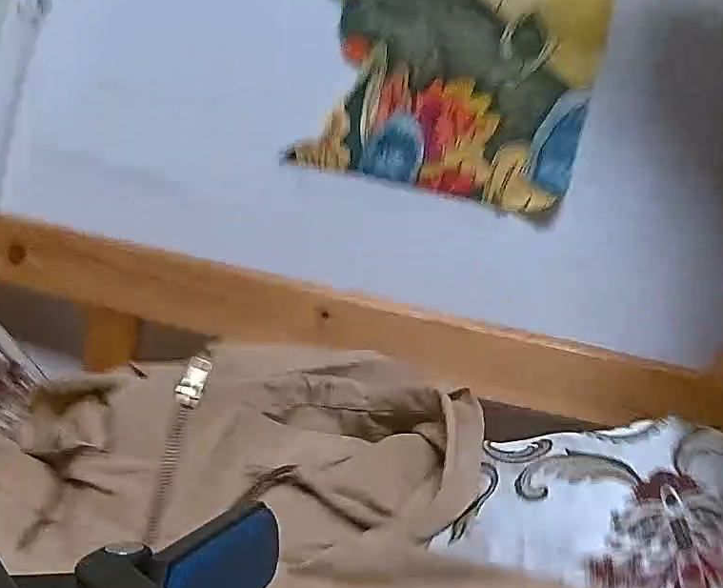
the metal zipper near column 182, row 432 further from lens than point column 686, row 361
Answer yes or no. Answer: No
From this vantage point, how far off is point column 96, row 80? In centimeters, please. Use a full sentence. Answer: In this image, the depth of point column 96, row 80 is roughly 62.4 cm.
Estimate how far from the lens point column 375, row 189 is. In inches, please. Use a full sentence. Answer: Looking through the camera, point column 375, row 189 is about 23.4 in away.
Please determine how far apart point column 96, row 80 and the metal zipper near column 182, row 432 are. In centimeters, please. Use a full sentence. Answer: In the real scene, point column 96, row 80 and the metal zipper near column 182, row 432 are separated by 37.0 cm, point to point.
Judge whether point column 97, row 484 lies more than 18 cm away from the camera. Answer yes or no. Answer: Yes
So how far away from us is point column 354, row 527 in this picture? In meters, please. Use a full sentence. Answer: Looking through the camera, point column 354, row 527 is about 0.393 m away.
